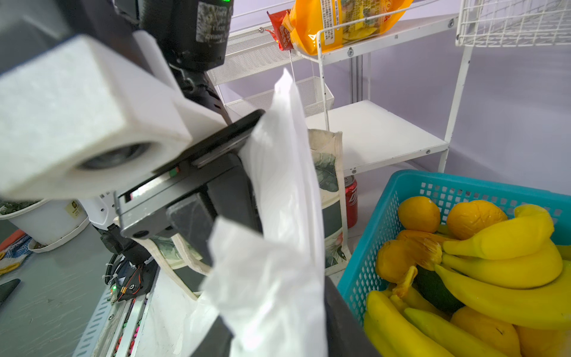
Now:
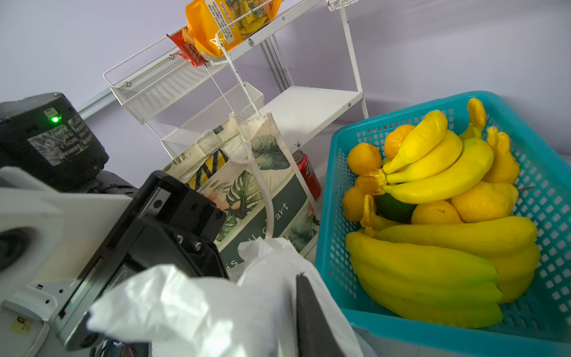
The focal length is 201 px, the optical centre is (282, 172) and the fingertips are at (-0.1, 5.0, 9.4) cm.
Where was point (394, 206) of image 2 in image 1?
[438, 289]
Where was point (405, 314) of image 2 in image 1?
out of view
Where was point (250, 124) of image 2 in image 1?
[315, 134]
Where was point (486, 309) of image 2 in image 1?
out of view
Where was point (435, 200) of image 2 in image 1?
[498, 319]
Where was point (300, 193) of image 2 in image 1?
[336, 220]
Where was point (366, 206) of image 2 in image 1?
[408, 278]
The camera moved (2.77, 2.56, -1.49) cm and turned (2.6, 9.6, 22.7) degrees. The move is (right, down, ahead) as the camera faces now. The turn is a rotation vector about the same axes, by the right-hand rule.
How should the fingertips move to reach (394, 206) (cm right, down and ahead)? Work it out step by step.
Match in image 1: (438, 289)
Lens distortion: small, but non-square pixels can throw off triangulation
Depth ≈ 29.8 cm
Right of the camera ≈ 16.8 cm
Down from the camera ≈ 4.7 cm
From the fingertips = (right, down, depth) − fingertips = (16.8, 4.7, 29.8) − (-0.1, 5.0, 9.4) = (16.9, -0.3, 20.4) cm
If I closed now, would that point be between the fingertips? no
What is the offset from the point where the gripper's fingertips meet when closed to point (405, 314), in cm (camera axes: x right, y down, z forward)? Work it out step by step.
Match in image 1: out of view, so can't triangulate
Depth ≈ 23.9 cm
Right of the camera ≈ 14.8 cm
Down from the camera ≈ 15.9 cm
From the fingertips = (right, down, depth) − fingertips = (14.8, 15.9, 23.9) − (-0.1, 5.0, 9.4) = (14.9, 10.9, 14.5) cm
If I closed now, would that point be between the fingertips? no
